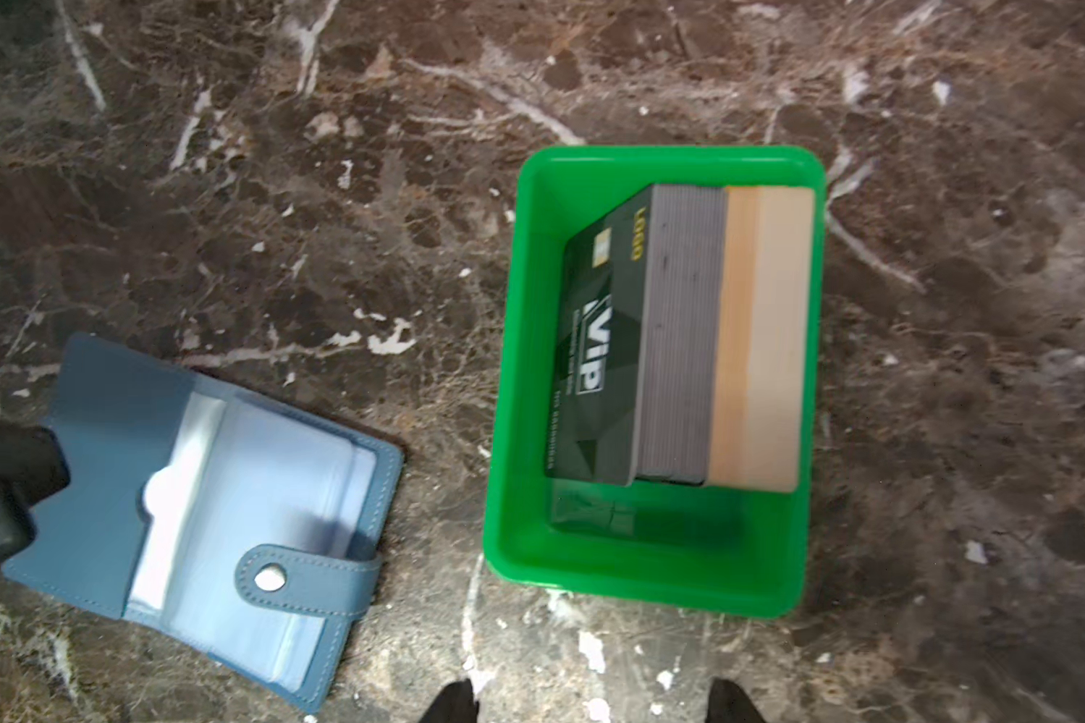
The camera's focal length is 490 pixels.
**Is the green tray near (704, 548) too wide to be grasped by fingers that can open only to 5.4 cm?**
yes

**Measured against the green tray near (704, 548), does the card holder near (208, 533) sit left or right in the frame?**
left

